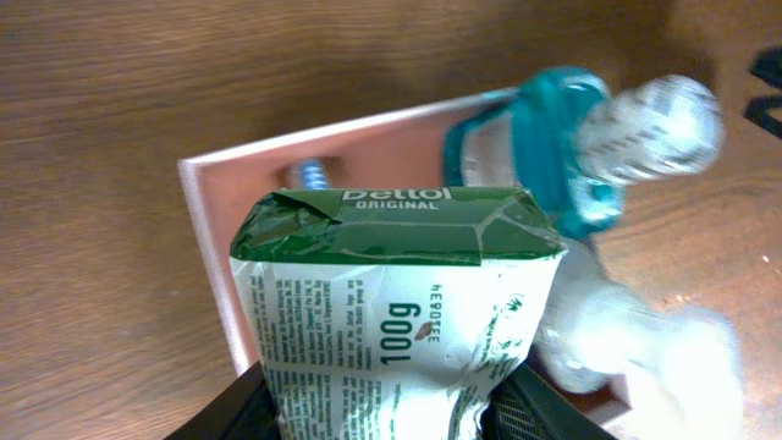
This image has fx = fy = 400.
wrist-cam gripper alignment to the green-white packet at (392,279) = right: 0.1 cm / up: 3.8 cm
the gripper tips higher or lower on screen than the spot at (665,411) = higher
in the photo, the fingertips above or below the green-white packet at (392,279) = below
